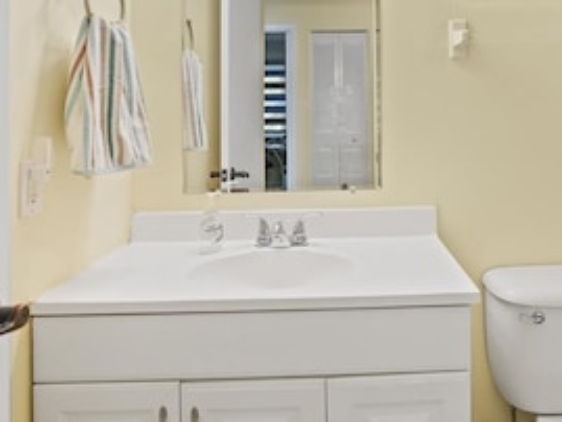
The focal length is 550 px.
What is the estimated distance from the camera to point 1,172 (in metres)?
0.78

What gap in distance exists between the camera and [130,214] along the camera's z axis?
1.72 meters

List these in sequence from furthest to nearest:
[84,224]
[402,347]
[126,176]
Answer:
[126,176] > [84,224] > [402,347]

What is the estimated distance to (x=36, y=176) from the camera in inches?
46.7

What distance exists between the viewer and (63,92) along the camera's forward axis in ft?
4.26

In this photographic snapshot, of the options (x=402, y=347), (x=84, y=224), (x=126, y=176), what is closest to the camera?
(x=402, y=347)

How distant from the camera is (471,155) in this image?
162cm

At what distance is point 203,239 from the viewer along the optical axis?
168 centimetres

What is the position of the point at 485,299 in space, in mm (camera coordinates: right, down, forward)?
(604, 254, 1580)

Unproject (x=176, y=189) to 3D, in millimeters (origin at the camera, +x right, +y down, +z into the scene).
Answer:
(-309, -78, 1731)

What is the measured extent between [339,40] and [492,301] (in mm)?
892

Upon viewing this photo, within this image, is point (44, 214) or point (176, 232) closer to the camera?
point (44, 214)

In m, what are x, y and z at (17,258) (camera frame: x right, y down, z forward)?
(-0.50, 0.08, 1.16)

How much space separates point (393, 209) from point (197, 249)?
0.59m

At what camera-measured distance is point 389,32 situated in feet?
5.26

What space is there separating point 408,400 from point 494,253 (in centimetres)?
68

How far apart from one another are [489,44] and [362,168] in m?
0.55

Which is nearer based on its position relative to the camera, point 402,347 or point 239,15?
point 402,347

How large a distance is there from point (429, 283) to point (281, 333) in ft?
1.09

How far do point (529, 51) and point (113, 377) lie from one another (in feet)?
4.64

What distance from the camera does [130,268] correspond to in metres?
1.43

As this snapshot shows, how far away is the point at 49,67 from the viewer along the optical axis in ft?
4.05

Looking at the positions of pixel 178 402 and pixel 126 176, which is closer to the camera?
pixel 178 402
